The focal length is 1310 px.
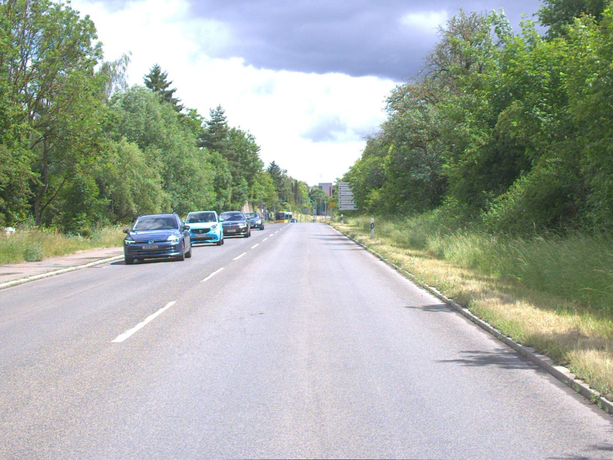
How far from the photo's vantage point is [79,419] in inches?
374

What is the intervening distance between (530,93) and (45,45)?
33.0m

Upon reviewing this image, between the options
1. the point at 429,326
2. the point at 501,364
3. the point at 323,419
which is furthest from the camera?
the point at 429,326

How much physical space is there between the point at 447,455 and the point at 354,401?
2.25 meters

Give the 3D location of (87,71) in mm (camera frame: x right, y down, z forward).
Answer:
(-9559, -6902, 57520)

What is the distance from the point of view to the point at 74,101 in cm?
6096

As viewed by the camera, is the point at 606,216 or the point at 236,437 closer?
the point at 236,437

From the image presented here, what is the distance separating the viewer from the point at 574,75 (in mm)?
39757

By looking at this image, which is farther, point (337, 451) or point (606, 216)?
point (606, 216)

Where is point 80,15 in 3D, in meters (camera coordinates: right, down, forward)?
(-10.00, -9.40, 58.12)

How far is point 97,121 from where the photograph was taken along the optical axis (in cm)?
5887

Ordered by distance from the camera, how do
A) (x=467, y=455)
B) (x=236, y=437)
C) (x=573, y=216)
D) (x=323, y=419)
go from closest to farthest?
1. (x=467, y=455)
2. (x=236, y=437)
3. (x=323, y=419)
4. (x=573, y=216)

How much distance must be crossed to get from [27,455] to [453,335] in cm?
840

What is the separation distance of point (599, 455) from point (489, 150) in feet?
126

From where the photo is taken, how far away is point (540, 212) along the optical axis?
37112mm

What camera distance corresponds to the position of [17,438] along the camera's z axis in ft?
28.7

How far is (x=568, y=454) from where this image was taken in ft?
27.0

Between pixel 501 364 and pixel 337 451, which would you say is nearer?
pixel 337 451

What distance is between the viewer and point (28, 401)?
34.0 ft

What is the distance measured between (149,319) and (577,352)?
7.05 metres

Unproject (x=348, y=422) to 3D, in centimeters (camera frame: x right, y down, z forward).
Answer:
(30, 136, 937)

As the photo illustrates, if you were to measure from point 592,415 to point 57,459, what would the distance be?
13.3ft

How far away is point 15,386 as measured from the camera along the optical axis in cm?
1128
